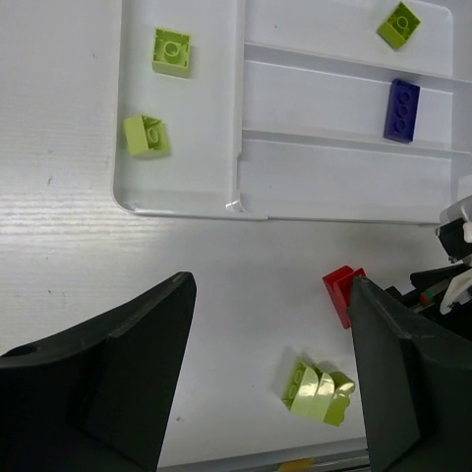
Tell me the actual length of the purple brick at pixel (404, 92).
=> approx. 6.8 cm
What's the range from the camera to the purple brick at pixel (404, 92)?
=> approx. 42.6 cm
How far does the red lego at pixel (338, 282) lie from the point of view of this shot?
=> approx. 38.3 cm
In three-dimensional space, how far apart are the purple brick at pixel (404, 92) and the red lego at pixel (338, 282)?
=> approx. 22.4 cm
